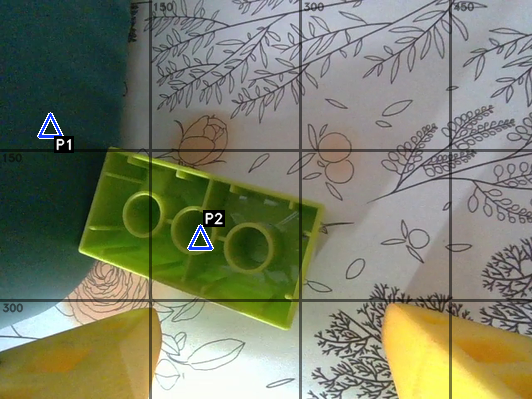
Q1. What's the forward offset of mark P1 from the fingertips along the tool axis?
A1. 1.5 cm

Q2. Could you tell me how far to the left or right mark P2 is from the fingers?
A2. left 2.3 cm

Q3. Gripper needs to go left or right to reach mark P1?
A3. left

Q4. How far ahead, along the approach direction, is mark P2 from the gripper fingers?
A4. 2.2 cm

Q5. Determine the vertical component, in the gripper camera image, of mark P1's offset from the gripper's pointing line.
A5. up 5.4 cm

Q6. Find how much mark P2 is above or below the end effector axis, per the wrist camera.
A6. up 1.5 cm

